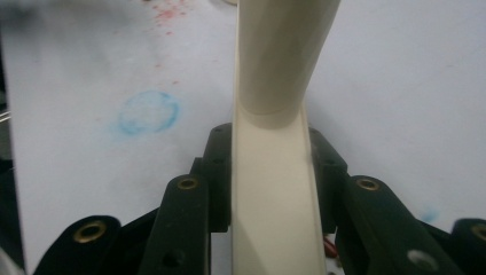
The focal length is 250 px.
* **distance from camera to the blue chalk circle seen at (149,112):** 20 cm
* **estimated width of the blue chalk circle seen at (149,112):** 5 cm
